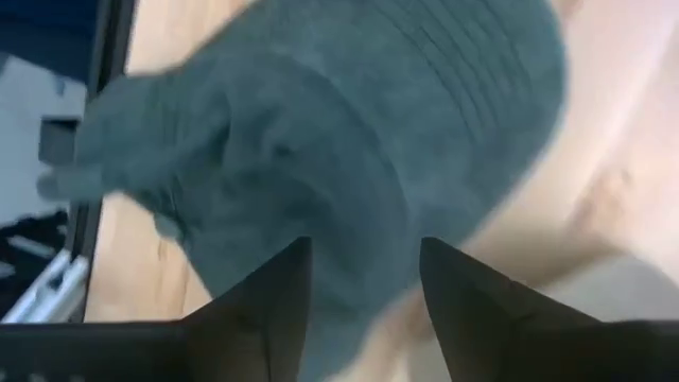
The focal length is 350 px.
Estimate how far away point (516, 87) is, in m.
0.143
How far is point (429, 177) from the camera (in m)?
0.148
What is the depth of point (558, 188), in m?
0.162
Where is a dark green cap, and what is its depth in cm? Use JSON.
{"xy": [350, 138], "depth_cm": 14.3}
